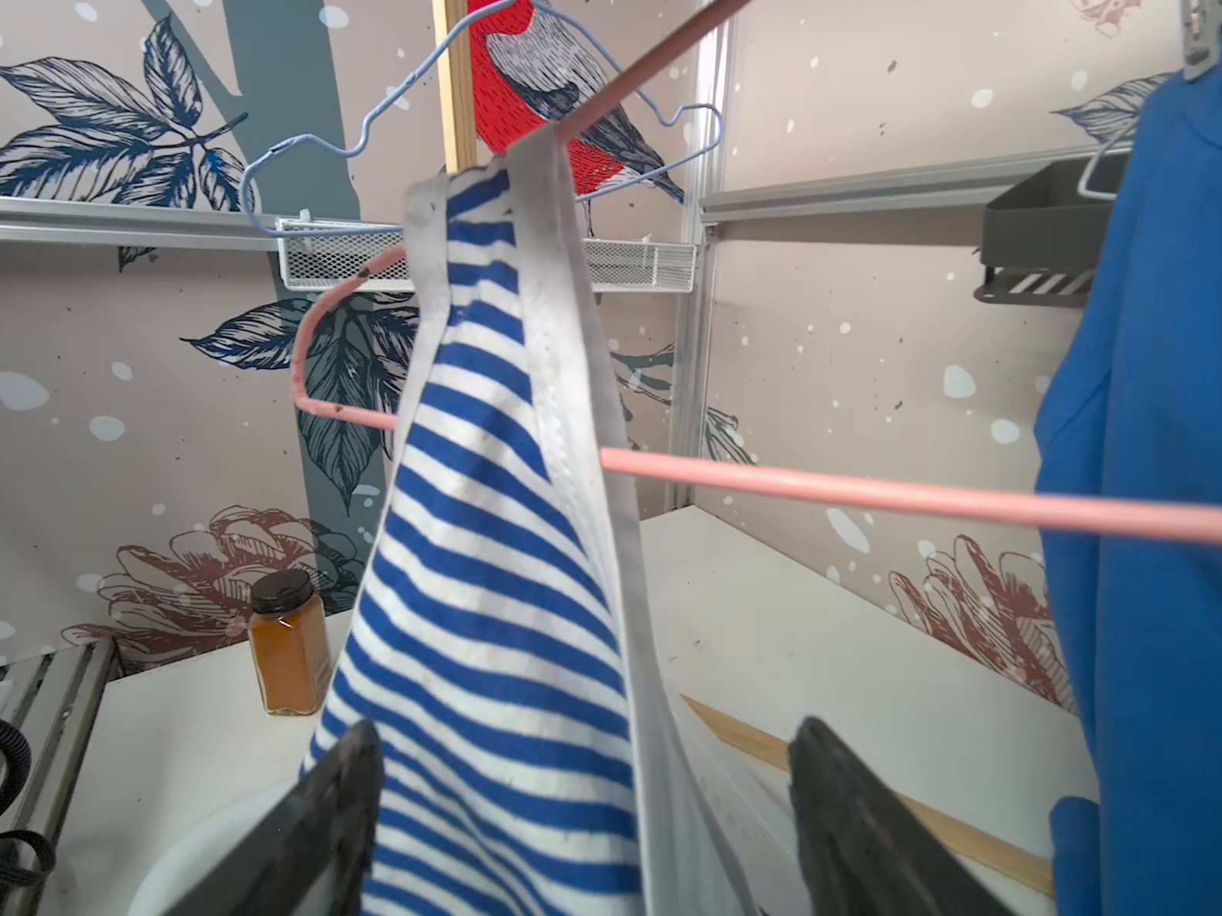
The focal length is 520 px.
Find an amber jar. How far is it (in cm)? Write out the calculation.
Position in the image: (289, 652)
Edges: (277, 571), (302, 715)
Size in pixels = √((302 - 277)² + (715 - 571)²) = 146 px
Actual size ≈ 11.3 cm
Distance from the camera = focal length × actual size / size in pixels = 520 × 11.3 / 146 = 40.2 cm
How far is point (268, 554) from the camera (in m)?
0.57
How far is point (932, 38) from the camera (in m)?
0.51
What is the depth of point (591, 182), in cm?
66.6
